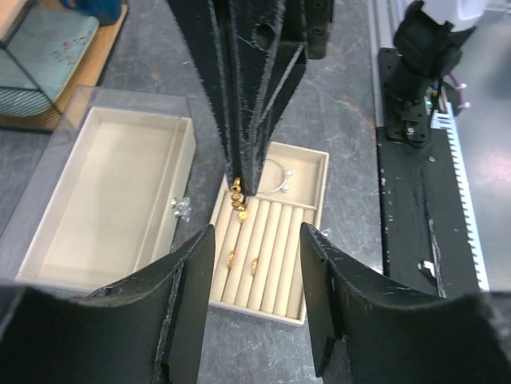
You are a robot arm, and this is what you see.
The small crystal knob located at 181,207 lies to the gripper's left.
The left/right gap between the gripper fingers and the beige box located at 268,294 measures 1.2cm to the right.
